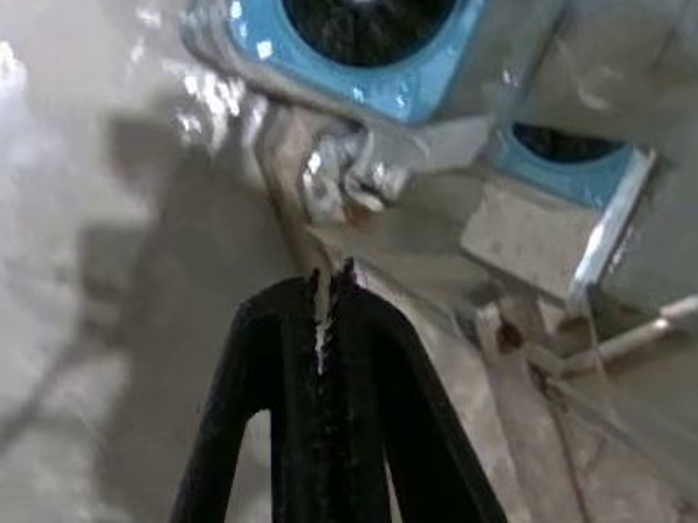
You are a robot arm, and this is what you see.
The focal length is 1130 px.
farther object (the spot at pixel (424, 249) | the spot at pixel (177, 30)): The spot at pixel (177, 30).
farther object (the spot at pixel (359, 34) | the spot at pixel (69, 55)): The spot at pixel (69, 55).
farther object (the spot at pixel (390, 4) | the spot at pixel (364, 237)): The spot at pixel (364, 237).
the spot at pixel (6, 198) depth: 623 mm.
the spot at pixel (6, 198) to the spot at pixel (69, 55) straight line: 87 mm.
